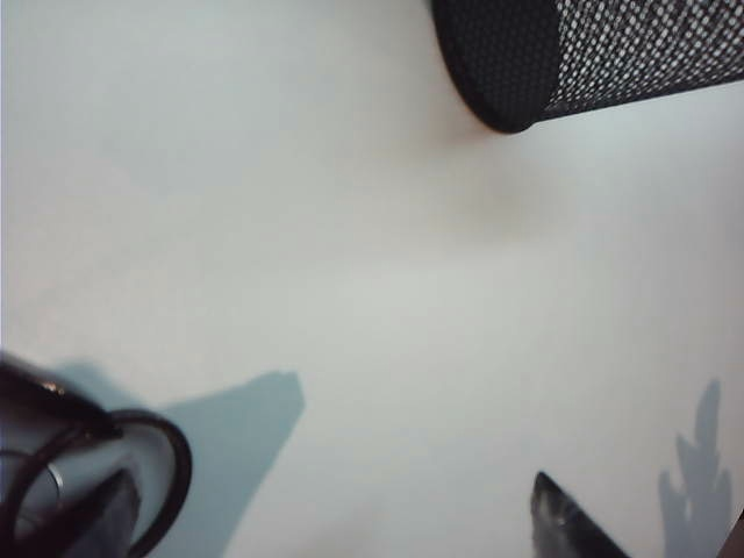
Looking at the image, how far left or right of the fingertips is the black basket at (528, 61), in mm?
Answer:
64 millimeters to the right
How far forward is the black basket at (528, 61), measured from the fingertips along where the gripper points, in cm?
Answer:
15.5 centimeters
